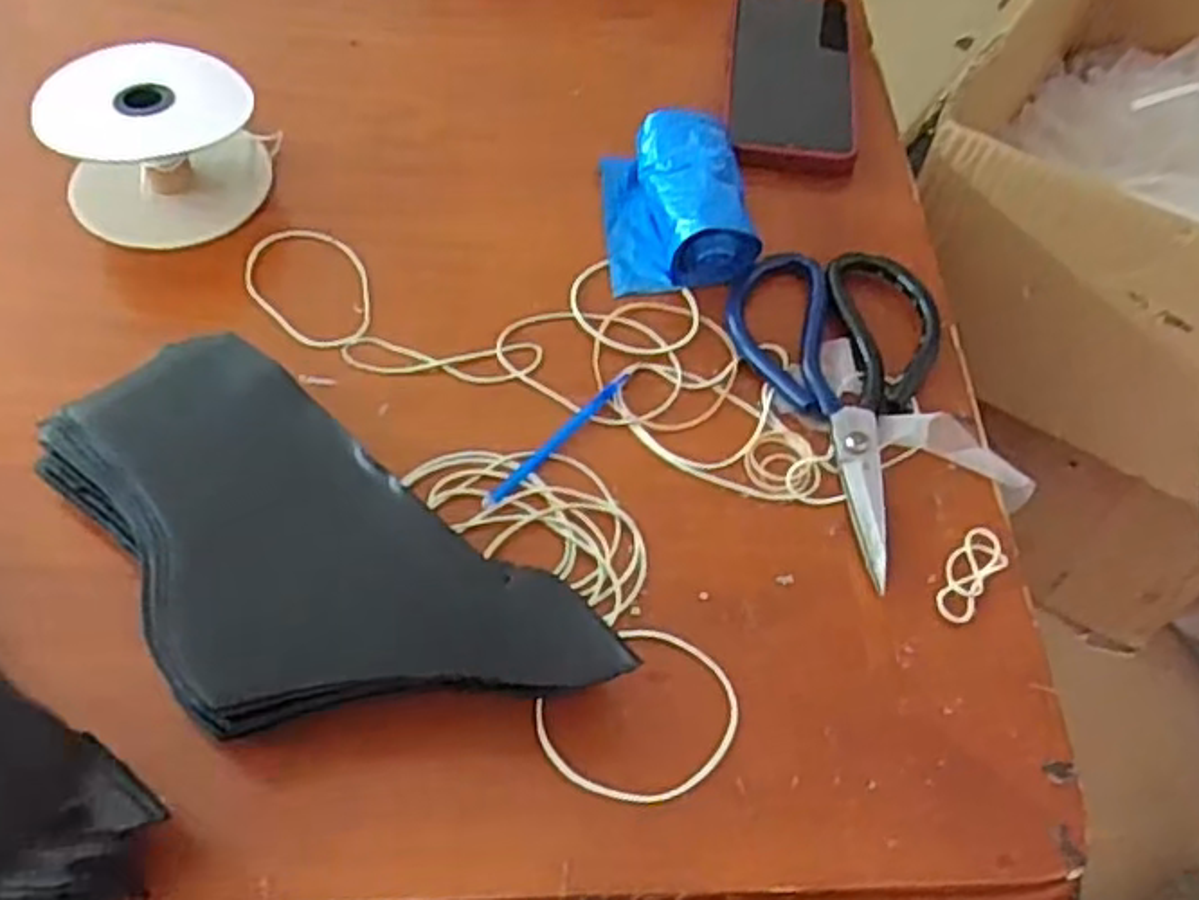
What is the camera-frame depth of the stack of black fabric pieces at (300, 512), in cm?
40.6
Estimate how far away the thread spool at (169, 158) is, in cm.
54.3
